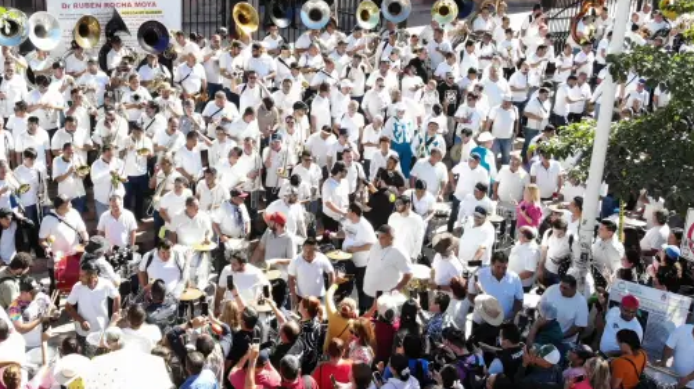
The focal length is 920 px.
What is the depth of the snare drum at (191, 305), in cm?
868.8
